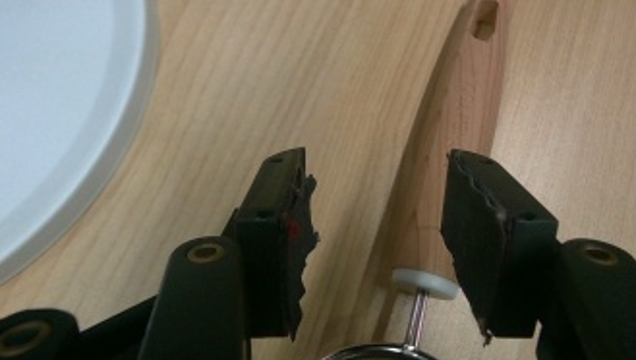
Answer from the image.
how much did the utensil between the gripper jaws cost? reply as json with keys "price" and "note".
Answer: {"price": null, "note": "can't tell the price from a photo"}
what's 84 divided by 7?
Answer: 84 divided by 7 is 12.
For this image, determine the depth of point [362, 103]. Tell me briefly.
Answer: The camera sees point [362, 103] at a depth of 16.3 cm.
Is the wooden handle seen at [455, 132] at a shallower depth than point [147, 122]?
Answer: Yes.
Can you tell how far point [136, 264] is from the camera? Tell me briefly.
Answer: From the lens, point [136, 264] is about 14.8 cm away.
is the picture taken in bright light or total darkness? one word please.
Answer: bright
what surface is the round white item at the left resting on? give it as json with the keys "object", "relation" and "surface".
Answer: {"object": "round white item", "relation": "on", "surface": "light wood-grain surface"}
